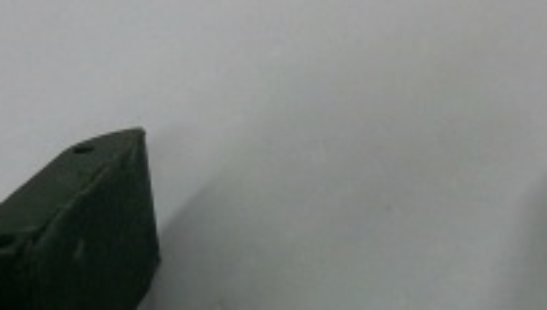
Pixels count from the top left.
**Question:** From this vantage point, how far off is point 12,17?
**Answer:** Around 13.0 centimeters.

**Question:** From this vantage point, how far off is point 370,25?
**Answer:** Around 12.1 centimeters.

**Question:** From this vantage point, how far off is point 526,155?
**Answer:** Around 10.5 centimeters.

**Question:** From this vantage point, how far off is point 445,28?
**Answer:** Around 11.9 centimeters.

